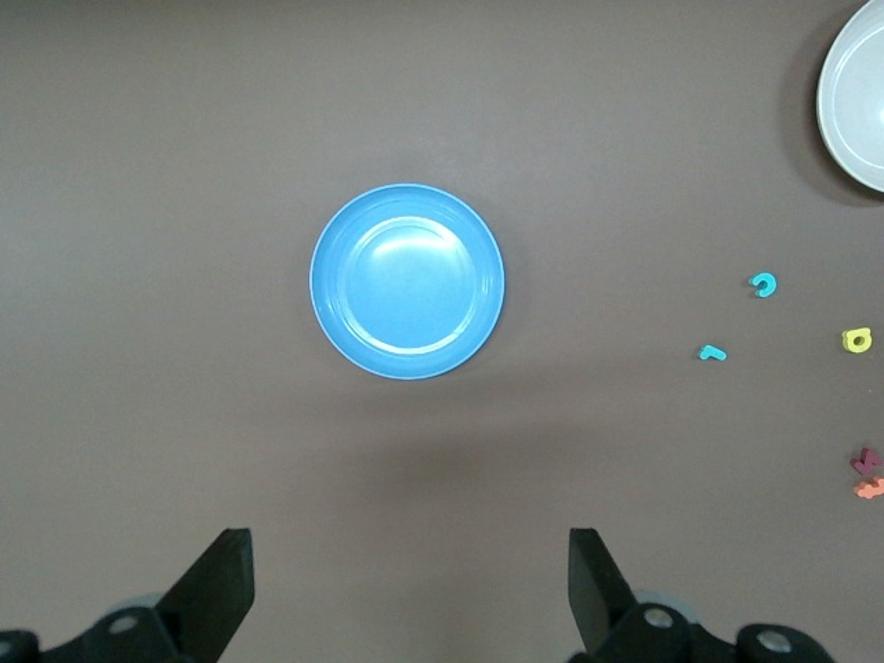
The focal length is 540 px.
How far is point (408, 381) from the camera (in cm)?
57.9
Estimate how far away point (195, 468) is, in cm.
60.1
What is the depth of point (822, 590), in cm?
59.6
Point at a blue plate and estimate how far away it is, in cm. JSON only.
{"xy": [406, 270], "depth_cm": 55.8}
